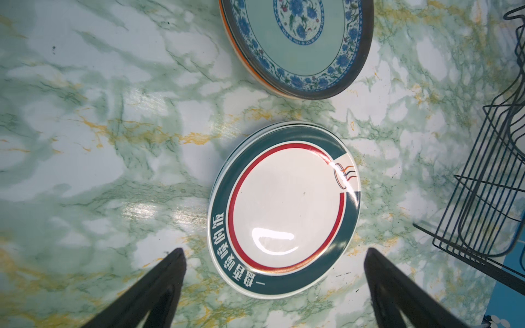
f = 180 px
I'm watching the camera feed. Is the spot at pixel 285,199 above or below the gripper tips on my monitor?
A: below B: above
B
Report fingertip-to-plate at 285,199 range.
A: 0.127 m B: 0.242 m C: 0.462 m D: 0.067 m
A
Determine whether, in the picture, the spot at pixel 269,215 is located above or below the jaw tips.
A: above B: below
A
